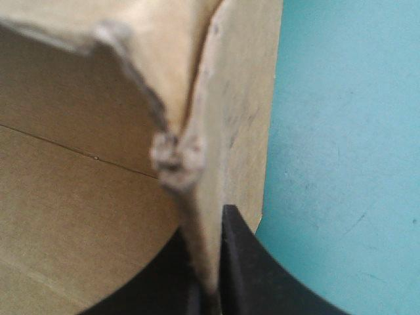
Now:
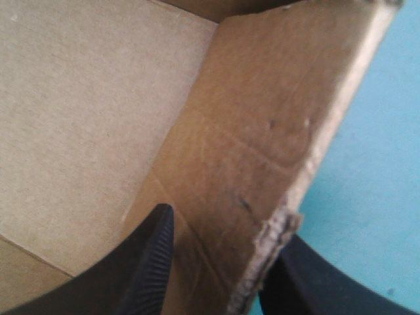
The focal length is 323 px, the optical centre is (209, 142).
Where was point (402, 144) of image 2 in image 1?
[411, 121]
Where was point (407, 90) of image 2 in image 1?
[411, 87]
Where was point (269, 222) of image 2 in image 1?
moved
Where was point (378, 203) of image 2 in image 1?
[399, 161]
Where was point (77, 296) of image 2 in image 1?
on the gripper
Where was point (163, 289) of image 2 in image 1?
on the gripper
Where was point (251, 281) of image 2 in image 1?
moved
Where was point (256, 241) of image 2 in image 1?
moved
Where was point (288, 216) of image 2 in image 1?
moved
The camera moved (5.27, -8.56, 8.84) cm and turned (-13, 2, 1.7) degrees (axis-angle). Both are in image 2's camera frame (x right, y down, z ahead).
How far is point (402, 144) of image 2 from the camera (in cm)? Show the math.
Same point in image 1: (411, 121)
Lens distortion: small
Corrected for the turn = (411, 121) rotated by (13, -2, -1.7) degrees = (402, 40)
Parallax in y = 40 - 144 = -104 px
Pixels from centre = 40 - 142 = -102 px
Depth = (focal length × move down - pixels from centre × move ahead) / parallax = (323 × (-8.56) - (-102) × 8.84) / (-104) = (-2764.88 - (-901.68)) / (-104) = -1863.2 / (-104) = 17.9 cm
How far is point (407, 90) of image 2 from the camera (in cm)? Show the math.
Same point in image 1: (411, 87)
Lens distortion: small
Corrected for the turn = (411, 87) rotated by (13, -2, -1.7) degrees = (406, 3)
Parallax in y = 3 - 90 = -87 px
Pixels from centre = 3 - 142 = -139 px
Depth = (focal length × move down - pixels from centre × move ahead) / parallax = (323 × (-8.56) - (-139) × 8.84) / (-87) = (-2764.88 - (-1228.76)) / (-87) = -1536.12 / (-87) = 17.7 cm
